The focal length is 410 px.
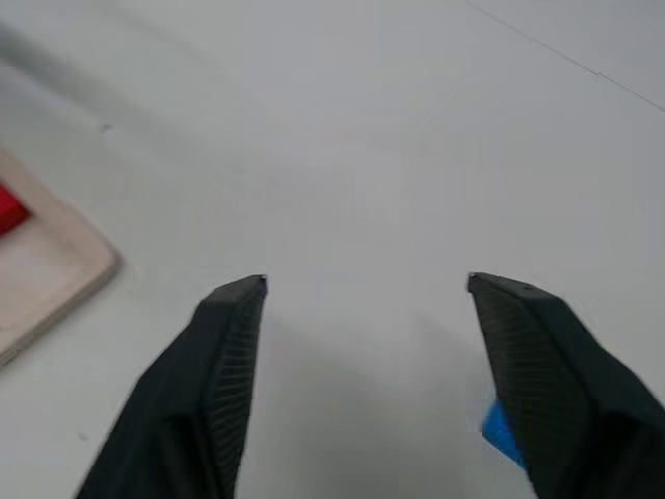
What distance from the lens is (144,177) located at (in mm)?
172

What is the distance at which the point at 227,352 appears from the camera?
0.066 m

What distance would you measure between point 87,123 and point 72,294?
0.088 meters

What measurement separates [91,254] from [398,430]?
0.123m

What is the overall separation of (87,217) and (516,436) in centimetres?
16.0

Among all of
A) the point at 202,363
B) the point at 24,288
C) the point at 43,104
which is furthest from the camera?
the point at 43,104

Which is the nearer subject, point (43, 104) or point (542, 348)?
point (542, 348)

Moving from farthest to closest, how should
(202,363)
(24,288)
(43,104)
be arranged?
1. (43,104)
2. (24,288)
3. (202,363)

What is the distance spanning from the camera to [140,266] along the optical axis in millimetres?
151

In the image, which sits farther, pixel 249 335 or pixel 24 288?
pixel 24 288

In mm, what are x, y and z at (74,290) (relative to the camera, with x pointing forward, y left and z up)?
(141, 88, -14)

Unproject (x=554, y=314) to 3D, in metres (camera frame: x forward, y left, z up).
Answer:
(0.073, -0.041, -0.012)

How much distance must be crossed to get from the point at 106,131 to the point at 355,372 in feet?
0.501

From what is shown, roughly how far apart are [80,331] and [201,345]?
0.096 meters

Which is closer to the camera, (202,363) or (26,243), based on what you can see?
(202,363)

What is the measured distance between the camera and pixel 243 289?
0.087m

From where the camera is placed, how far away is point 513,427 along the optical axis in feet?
0.252

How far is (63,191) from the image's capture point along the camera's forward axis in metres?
0.162

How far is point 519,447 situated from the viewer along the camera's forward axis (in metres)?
0.075

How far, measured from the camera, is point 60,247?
151 millimetres

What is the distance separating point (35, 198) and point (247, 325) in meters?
0.131

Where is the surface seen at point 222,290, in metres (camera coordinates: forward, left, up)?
(0.091, 0.023, -0.009)

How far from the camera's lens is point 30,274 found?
0.145 m
